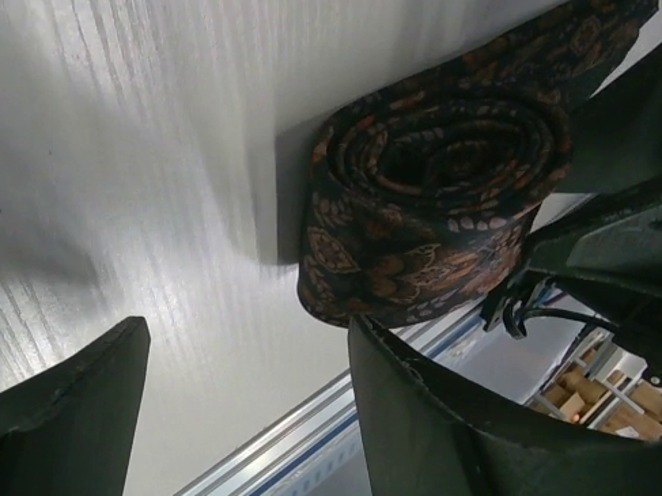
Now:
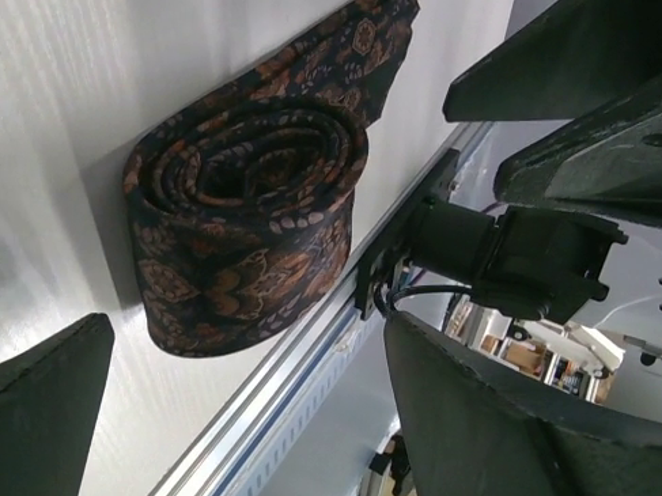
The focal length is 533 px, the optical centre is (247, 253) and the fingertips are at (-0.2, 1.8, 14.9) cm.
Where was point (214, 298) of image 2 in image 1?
[374, 278]
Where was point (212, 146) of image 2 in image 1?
[402, 126]
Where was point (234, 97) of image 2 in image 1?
[434, 81]
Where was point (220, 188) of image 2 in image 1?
[400, 169]
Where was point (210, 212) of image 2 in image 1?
[387, 197]
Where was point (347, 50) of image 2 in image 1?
[562, 49]
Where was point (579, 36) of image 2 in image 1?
out of view
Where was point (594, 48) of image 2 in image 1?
out of view
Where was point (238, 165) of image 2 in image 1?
[424, 149]
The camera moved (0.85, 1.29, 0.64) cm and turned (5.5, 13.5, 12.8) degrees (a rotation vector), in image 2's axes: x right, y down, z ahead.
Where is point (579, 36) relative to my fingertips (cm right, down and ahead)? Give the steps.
Match in image 1: out of view, so can't triangulate
Estimated depth ~ 16.8 cm
Right of the camera = (x - centre x) * depth / focal length = (579 - 247) * 16.8 / 533 = 10.5 cm
Down from the camera = (y - centre y) * depth / focal length = (36 - 253) * 16.8 / 533 = -6.8 cm
From the fingertips = (right, down, depth) - fingertips = (10.5, -6.8, 16.8) - (-0.2, 1.8, 14.9) = (10.7, -8.6, 1.9) cm
Between the fingers? no
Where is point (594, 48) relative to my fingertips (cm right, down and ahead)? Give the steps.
Match in image 1: out of view, so can't triangulate
Estimated depth ~ 17.0 cm
Right of the camera = (x - centre x) * depth / focal length = (594 - 247) * 17.0 / 533 = 11.1 cm
Down from the camera = (y - centre y) * depth / focal length = (48 - 253) * 17.0 / 533 = -6.5 cm
From the fingertips = (right, down, depth) - fingertips = (11.1, -6.5, 17.0) - (-0.2, 1.8, 14.9) = (11.3, -8.3, 2.1) cm
Between the fingers? no
